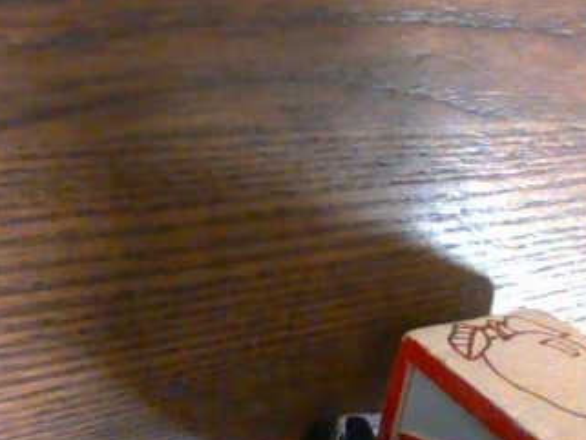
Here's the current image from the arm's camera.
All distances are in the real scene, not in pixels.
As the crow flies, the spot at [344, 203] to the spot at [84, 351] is 3.9cm.
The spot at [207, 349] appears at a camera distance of 8.2cm.
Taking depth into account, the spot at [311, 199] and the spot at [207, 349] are 2.5cm apart.
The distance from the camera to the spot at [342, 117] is 7.9cm.
